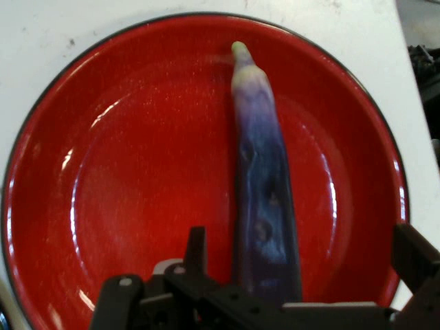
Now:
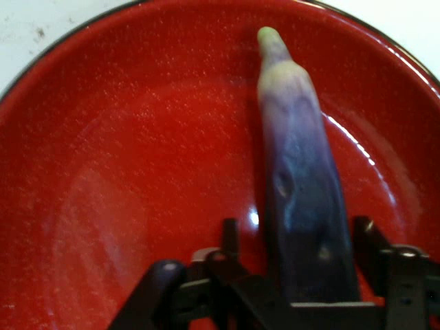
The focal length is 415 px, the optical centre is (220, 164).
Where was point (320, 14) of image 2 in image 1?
[276, 33]
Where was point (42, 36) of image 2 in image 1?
[73, 44]
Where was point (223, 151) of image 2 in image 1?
[206, 131]
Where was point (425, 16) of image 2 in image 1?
[358, 33]
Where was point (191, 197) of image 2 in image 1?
[182, 164]
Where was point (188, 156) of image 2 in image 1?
[180, 134]
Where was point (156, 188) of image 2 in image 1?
[156, 157]
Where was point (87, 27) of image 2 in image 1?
[110, 40]
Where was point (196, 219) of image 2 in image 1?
[185, 180]
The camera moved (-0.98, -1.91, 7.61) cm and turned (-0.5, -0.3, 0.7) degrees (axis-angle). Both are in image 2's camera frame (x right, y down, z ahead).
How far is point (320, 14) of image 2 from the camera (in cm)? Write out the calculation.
Same point in image 1: (276, 33)
Lens distortion: small
Corrected for the turn = (276, 33) rotated by (0.5, 0.3, -0.7) degrees = (277, 28)
Disparity in x = 277 - 320 = -43 px
Pixels from centre = 277 - 220 = 57 px
Depth = (focal length * move right - pixels from centre * move ahead) / disparity = (415 * (-0.98) - 57 * 7.61) / (-43) = (-406.7 - 433.77) / (-43) = -840.47 / (-43) = 19.5 cm
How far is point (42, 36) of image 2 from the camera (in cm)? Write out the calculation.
Same point in image 1: (73, 44)
Lens distortion: small
Corrected for the turn = (73, 44) rotated by (0.5, 0.3, -0.7) degrees = (74, 42)
Disparity in x = 74 - 42 = 32 px
Pixels from centre = 74 - 220 = -146 px
Depth = (focal length * move right - pixels from centre * move ahead) / disparity = (415 * (-0.98) - (-146) * 7.61) / 32 = (-406.7 - (-1111.06)) / 32 = 704.36 / 32 = 22.0 cm
